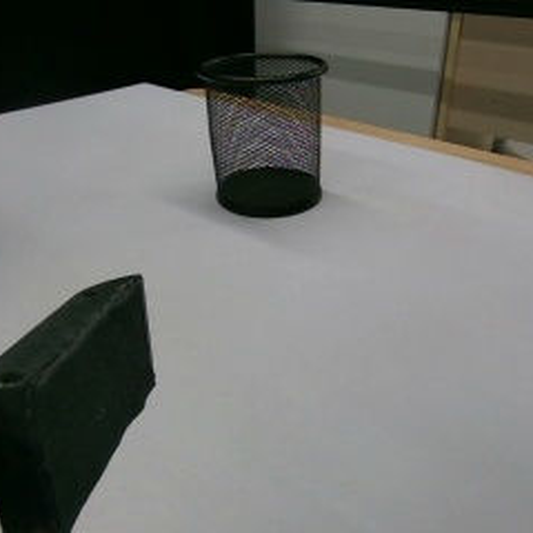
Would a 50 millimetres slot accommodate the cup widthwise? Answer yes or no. no
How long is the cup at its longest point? 124 millimetres
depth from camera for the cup 300 millimetres
